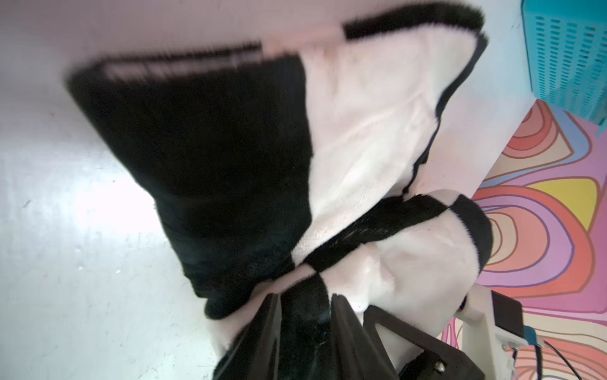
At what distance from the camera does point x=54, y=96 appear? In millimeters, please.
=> Around 71 millimeters.
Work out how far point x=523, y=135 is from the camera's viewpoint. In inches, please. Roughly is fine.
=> I'd say 19 inches.
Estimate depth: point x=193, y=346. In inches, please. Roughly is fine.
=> It's about 7 inches away.
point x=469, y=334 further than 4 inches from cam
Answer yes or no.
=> Yes.
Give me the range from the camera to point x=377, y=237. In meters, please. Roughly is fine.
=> Roughly 0.17 meters.
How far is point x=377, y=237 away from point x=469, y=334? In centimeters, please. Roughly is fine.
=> That's roughly 14 centimeters.
